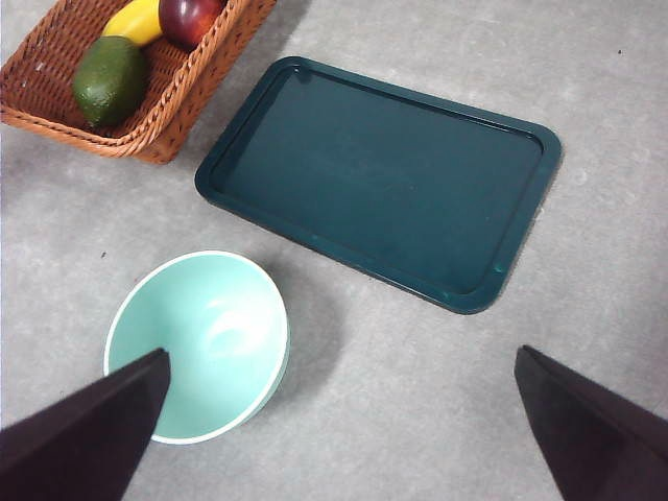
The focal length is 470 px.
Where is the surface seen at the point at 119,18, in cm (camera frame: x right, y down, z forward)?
(-20.8, -21.6, 44.1)

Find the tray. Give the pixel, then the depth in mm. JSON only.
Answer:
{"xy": [381, 177], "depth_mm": 375}

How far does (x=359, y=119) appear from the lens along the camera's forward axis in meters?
0.403

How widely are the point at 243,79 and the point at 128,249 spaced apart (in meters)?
0.192

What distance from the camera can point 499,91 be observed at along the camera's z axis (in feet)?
1.281

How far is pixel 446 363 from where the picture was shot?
1.025ft

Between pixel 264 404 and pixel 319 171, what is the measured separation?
7.43 inches

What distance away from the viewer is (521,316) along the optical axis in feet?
1.035

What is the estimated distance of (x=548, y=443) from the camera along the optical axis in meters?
0.106

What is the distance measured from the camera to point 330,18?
1.516 ft

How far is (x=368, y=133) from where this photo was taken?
15.59 inches

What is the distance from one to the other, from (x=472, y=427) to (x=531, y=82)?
27.5cm

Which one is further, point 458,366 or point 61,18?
point 61,18

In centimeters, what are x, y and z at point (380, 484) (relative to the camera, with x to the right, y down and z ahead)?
(2.4, 14.6, 29.2)

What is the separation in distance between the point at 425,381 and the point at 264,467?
11.9 cm

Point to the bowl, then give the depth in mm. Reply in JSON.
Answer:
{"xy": [199, 346], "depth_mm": 344}

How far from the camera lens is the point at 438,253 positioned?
0.340 m

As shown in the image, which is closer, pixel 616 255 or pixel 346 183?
pixel 616 255

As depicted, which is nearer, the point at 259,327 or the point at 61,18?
the point at 259,327
